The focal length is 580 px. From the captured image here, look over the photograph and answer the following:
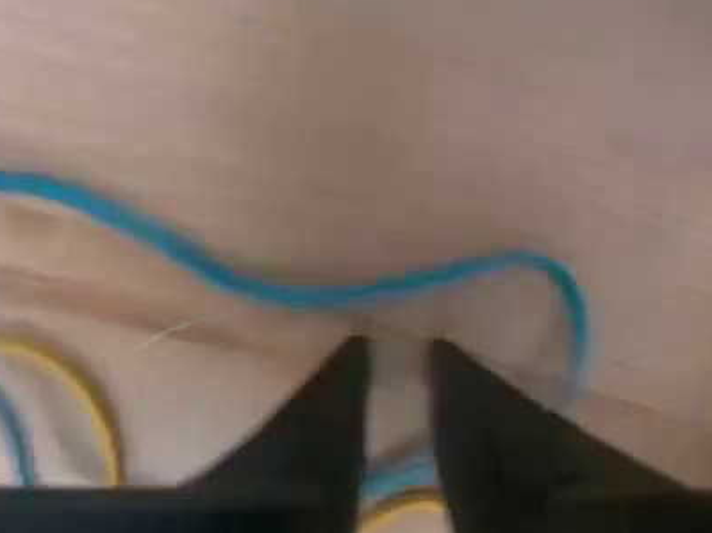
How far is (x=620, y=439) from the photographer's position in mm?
111

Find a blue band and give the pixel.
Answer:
(311, 295)

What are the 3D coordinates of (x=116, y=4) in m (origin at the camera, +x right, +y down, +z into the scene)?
(-0.033, -0.036, 0.078)

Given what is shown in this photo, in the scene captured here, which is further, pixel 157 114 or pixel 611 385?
pixel 611 385

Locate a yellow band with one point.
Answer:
(102, 426)

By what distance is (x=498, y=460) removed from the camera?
0.070 metres

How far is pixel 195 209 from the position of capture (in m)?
0.088

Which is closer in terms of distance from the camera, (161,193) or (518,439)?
(518,439)

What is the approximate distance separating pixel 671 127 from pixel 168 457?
10.0cm

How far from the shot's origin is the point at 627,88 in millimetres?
90

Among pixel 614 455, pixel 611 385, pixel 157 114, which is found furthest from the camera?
pixel 611 385

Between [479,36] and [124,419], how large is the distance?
3.30 inches

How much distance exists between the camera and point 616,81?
0.294ft

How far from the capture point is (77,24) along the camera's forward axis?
0.078 m

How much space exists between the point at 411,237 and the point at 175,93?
0.042 meters

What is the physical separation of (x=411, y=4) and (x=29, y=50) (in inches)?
2.11

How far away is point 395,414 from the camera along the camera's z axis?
10.3 centimetres

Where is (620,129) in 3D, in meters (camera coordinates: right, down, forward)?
(0.042, -0.022, 0.092)

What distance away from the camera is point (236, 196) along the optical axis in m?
0.088
